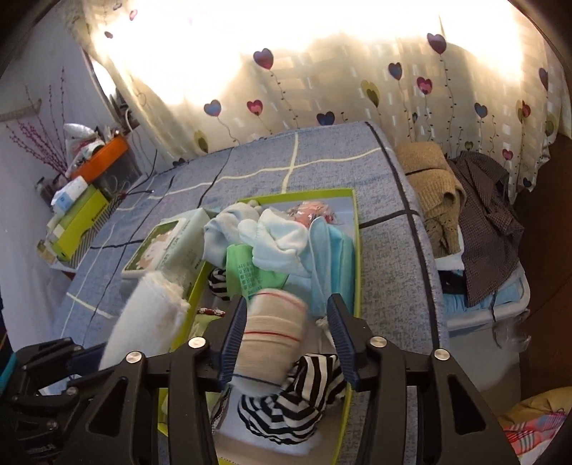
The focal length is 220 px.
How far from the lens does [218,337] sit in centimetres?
8.1

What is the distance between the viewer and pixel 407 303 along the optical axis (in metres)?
0.156

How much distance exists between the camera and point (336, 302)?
0.344 feet

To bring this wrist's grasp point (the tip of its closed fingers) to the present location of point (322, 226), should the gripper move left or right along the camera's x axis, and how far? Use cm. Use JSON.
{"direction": "right", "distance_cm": 3.1}

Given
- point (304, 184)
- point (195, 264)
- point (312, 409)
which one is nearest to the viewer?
point (312, 409)

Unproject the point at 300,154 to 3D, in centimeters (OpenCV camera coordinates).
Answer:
(2.8, -16.7, 39.2)

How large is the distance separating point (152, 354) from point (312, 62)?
571mm

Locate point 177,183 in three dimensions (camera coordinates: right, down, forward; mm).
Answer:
(-266, -148, 483)

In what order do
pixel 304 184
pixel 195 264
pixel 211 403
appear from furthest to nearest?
1. pixel 304 184
2. pixel 195 264
3. pixel 211 403

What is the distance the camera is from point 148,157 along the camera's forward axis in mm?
705

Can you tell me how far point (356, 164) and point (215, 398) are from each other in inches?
13.73

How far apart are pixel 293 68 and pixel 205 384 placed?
580 mm

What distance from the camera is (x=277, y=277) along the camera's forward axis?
0.203 meters

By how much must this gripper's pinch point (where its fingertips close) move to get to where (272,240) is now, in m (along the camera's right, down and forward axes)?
(-0.011, -0.039, 0.045)

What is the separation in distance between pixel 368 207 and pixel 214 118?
1.508 feet

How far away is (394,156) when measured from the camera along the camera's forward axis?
29.2cm

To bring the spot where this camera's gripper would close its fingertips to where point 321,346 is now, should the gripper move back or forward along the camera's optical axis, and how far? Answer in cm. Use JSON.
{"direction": "forward", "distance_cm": 3.2}

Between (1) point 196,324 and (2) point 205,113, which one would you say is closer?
(1) point 196,324

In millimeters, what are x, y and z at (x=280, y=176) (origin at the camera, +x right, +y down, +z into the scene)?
(-8, -112, 358)

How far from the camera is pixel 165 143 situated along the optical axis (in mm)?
540

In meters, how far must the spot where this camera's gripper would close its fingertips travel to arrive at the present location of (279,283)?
0.076

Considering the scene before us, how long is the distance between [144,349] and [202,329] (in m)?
0.077

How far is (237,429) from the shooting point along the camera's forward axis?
12.9 centimetres

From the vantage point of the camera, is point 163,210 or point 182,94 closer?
point 163,210

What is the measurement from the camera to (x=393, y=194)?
0.234 meters

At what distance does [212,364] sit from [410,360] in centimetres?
7.5

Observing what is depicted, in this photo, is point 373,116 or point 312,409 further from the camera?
point 373,116
